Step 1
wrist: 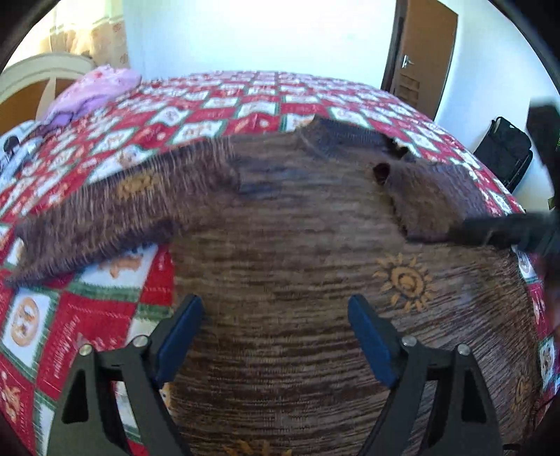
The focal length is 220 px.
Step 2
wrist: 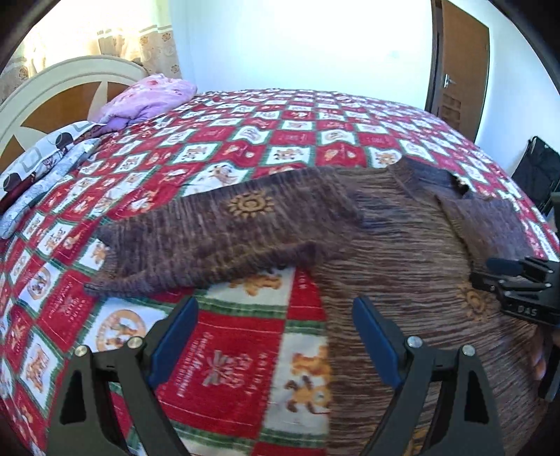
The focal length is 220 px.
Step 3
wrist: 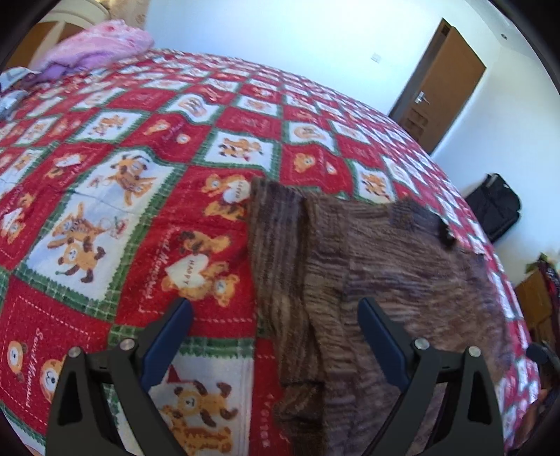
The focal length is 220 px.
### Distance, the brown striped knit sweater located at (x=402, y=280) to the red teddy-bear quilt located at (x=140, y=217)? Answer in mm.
211

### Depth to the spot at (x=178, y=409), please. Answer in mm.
74

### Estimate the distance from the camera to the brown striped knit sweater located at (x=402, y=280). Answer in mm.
152

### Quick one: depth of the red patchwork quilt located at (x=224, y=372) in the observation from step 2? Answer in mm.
125

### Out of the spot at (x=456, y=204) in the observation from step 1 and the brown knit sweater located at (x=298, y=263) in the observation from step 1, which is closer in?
brown knit sweater located at (x=298, y=263) in the observation from step 1

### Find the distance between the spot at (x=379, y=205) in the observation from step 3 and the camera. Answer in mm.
205

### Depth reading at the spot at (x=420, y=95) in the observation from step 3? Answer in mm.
1397

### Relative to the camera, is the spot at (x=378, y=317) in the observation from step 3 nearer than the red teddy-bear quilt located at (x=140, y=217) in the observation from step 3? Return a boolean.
True

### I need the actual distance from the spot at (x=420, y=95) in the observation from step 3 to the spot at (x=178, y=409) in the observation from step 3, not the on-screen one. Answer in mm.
2526

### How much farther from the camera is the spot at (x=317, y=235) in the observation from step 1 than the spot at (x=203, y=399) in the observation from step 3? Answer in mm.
73

